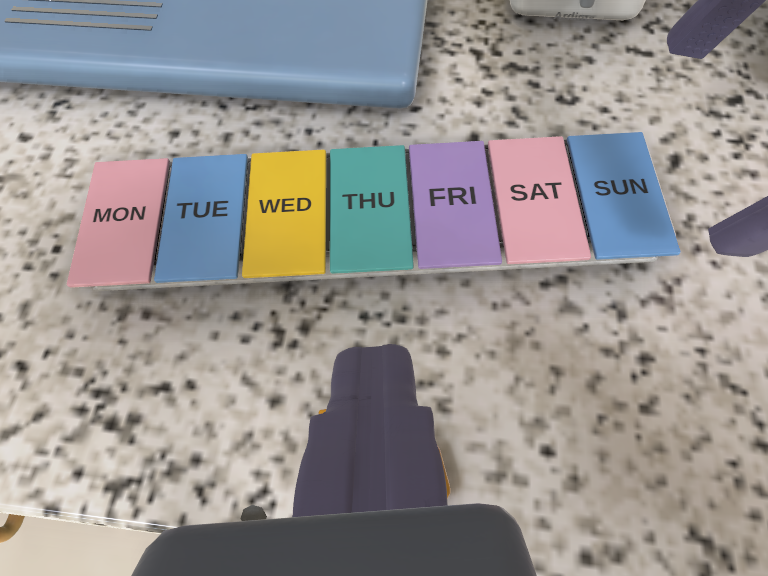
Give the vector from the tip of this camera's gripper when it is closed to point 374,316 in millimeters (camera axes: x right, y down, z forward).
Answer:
(-2, -11, 103)

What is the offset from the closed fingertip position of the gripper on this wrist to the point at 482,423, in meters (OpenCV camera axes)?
(0.045, 0.034, 0.079)

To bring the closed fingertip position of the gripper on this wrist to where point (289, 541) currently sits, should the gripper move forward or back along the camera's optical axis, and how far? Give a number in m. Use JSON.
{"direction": "back", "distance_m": 0.122}

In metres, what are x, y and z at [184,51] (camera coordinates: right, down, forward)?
(-0.112, -0.133, 0.320)

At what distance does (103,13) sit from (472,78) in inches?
8.69

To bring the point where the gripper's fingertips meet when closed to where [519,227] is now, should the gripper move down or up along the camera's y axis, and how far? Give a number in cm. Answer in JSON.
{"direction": "up", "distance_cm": 5.2}

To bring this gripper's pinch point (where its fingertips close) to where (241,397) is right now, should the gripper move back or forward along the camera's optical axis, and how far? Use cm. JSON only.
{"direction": "forward", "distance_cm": 8.8}

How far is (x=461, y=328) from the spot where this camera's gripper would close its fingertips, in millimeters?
106

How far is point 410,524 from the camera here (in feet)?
0.150

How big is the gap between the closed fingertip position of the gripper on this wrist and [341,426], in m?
0.046

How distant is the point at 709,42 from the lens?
23.5 centimetres

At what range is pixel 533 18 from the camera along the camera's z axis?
358 mm

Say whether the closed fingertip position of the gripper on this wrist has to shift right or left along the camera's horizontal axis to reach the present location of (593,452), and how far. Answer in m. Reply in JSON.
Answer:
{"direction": "right", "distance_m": 0.090}

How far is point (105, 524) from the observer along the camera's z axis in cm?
23.4

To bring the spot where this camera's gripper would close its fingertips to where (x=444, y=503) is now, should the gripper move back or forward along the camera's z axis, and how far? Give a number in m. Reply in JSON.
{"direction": "back", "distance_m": 0.070}

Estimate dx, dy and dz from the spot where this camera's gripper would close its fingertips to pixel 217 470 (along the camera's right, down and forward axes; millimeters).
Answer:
(-68, 52, 74)

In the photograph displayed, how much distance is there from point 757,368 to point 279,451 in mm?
213

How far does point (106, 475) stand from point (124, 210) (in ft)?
0.391

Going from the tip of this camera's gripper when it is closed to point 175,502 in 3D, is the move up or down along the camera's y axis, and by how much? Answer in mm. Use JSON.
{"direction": "down", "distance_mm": 64}

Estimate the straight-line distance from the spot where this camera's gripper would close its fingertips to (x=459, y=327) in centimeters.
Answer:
10.6
